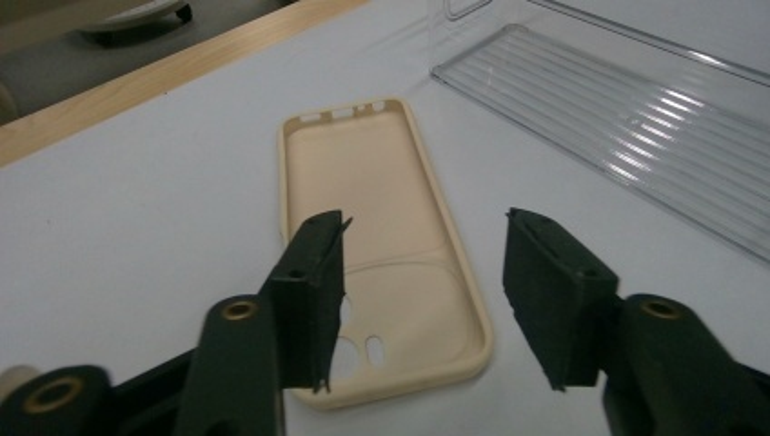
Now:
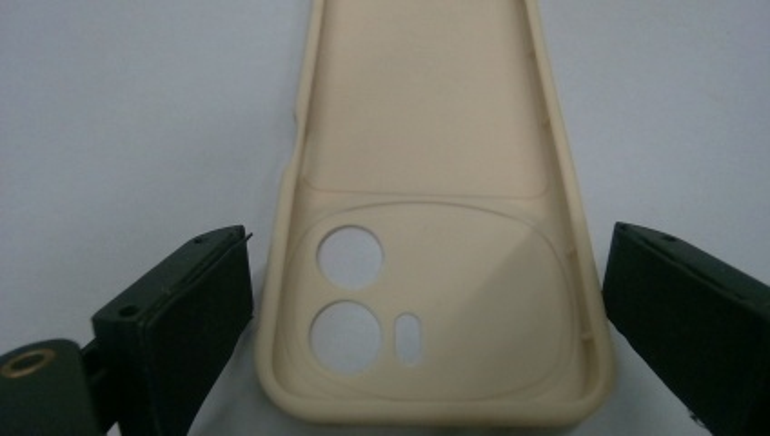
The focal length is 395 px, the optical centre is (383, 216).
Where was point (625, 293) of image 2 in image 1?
on the gripper
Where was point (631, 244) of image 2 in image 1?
on the gripper
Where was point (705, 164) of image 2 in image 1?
out of view
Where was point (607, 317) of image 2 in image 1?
on the gripper
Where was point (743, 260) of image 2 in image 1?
out of view
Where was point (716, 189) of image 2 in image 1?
out of view
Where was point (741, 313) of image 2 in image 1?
on the gripper
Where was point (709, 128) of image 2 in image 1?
out of view
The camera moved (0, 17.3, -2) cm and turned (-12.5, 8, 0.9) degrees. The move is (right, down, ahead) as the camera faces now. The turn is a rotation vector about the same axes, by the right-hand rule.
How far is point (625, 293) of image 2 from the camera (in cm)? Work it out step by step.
Same point in image 1: it moves with the camera, so can't triangulate
Depth by eye ≈ 8.0 cm
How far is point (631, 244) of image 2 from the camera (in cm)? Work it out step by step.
Same point in image 1: it moves with the camera, so can't triangulate
Depth by eye ≈ 7.7 cm
